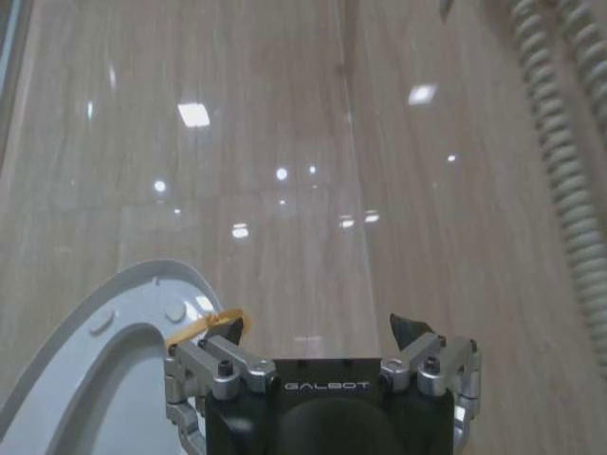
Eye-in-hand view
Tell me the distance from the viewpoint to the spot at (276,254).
31.1 inches
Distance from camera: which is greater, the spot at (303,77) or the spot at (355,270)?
The spot at (303,77)
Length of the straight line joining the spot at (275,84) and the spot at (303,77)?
3.5 inches
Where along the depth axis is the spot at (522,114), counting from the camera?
10.2 inches
